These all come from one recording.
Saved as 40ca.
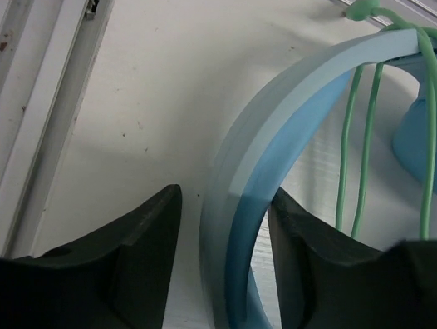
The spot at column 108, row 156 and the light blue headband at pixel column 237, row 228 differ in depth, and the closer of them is the light blue headband at pixel column 237, row 228.
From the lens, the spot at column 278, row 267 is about 4.5 in away.
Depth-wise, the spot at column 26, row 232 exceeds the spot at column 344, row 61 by 1.5 in.
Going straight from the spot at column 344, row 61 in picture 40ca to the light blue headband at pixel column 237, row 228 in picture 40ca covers 2.7 in.
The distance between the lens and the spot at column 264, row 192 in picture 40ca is 4.5 in.
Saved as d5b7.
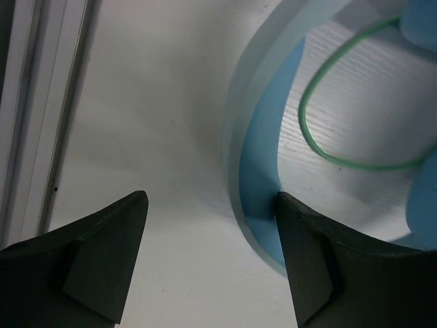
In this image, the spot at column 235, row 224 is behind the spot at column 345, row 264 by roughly 4.8 in.
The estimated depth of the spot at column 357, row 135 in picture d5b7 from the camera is 6.8 in.
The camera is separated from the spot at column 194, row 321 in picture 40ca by 6.1 in.
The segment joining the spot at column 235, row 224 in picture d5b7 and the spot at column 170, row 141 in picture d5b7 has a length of 2.9 in.
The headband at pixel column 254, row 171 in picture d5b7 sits 5.4 in from the camera.
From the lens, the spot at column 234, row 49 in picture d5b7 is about 5.8 in away.
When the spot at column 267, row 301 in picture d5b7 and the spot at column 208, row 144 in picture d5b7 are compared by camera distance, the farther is the spot at column 267, row 301 in picture d5b7.
